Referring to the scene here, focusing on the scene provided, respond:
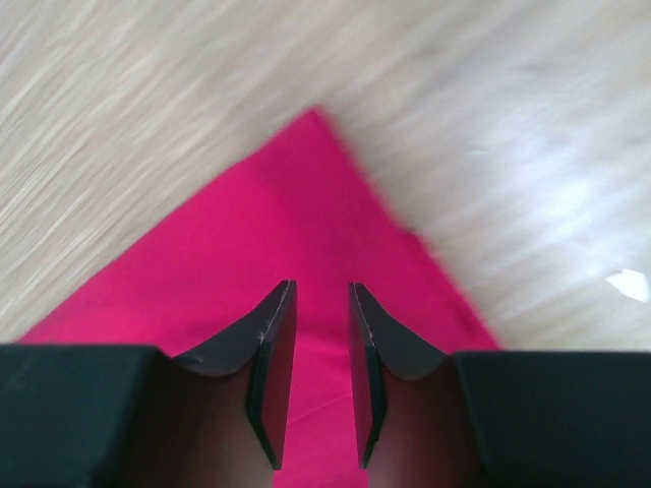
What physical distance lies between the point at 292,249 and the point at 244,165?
0.050 m

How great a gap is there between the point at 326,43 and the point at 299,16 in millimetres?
18

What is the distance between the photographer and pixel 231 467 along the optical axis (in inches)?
2.61

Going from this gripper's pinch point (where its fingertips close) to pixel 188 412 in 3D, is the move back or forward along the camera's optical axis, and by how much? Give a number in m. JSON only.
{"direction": "back", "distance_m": 0.103}

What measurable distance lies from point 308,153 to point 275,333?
0.122 metres

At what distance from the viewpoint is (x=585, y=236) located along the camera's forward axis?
17.4 centimetres

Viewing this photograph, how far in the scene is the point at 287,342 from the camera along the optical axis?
11.9 cm

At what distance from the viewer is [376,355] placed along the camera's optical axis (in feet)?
0.259

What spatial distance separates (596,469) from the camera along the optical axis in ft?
0.095

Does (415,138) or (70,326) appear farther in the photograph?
(70,326)

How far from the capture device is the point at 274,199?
0.671 ft

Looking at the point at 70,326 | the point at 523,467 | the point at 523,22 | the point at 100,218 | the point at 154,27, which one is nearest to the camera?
the point at 523,467

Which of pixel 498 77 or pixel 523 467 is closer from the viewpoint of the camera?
pixel 523 467

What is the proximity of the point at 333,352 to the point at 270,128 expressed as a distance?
4.74 inches

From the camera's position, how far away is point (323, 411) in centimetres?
22.0

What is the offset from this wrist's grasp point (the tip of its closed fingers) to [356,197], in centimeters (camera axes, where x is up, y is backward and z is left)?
(4.0, -4.5, -1.7)

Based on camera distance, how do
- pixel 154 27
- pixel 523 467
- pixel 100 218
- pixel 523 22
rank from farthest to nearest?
1. pixel 100 218
2. pixel 154 27
3. pixel 523 22
4. pixel 523 467

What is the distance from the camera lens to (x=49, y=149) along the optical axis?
0.233 metres

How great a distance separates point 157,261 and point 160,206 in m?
0.032

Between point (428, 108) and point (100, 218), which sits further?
point (100, 218)

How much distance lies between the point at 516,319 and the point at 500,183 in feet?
0.214

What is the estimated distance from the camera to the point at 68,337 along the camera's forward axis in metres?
0.257

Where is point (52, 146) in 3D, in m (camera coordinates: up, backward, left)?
(0.057, -0.232, 0.162)

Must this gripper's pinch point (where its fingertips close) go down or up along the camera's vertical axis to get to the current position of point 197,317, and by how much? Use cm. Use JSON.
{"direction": "down", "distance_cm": 2.5}

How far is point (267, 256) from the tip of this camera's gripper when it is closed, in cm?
7.0

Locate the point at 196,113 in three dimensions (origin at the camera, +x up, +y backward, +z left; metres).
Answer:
(0.068, -0.206, 0.068)

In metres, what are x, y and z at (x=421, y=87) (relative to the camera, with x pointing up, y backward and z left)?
(0.070, -0.178, -0.042)
